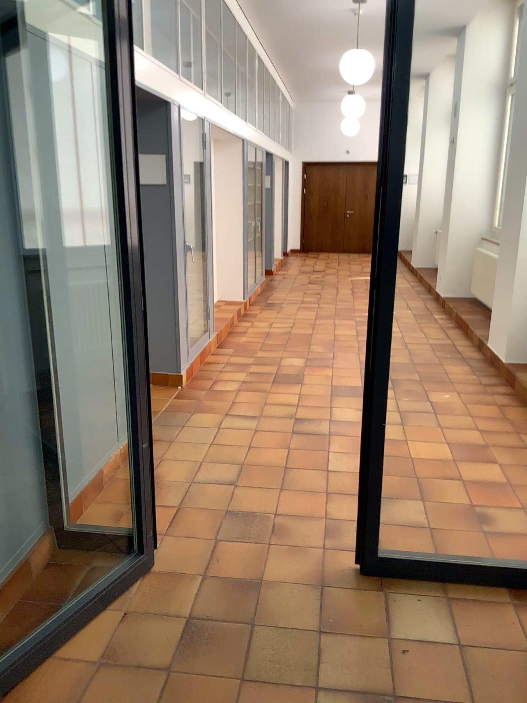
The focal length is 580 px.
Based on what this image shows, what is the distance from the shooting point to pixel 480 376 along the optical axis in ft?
16.2

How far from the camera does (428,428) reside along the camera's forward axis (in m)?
3.91

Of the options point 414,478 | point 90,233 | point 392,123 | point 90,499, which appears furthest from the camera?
point 414,478

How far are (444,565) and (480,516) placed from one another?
58 centimetres

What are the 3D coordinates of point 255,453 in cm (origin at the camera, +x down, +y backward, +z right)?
(66, -352, -4)

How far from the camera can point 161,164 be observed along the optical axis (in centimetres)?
448

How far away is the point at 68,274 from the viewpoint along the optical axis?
104 inches

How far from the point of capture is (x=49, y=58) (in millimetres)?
2445

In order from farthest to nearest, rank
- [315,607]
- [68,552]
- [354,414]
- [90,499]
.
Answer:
[354,414], [90,499], [68,552], [315,607]

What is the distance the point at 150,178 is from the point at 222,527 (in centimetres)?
275

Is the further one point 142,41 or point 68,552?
point 142,41

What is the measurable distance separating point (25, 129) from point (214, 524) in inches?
75.3

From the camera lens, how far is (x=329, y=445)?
3.63 m

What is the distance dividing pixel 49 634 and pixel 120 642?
0.25 m

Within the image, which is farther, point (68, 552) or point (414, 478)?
point (414, 478)

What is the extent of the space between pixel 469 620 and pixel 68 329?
2037 mm

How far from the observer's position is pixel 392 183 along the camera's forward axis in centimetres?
196

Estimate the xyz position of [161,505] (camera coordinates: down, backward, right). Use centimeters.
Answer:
(82, -297, -51)

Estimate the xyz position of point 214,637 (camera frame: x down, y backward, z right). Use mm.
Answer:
(1050, -2088, -173)

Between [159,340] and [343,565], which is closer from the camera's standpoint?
[343,565]

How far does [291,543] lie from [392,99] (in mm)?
1885

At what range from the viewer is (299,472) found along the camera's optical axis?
330cm

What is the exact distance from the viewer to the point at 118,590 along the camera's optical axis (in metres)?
2.33
